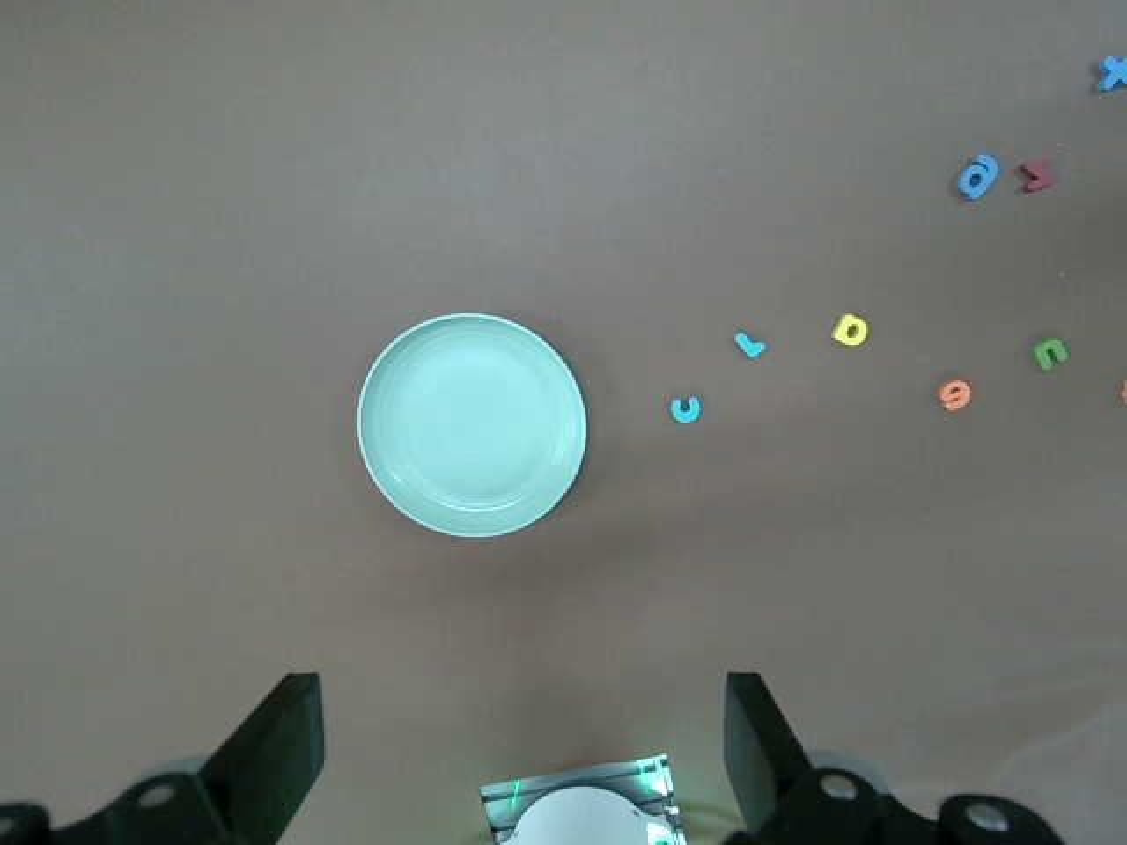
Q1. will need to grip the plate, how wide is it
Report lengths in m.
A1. roughly 0.197 metres

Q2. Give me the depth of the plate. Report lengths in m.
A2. roughly 0.608 metres

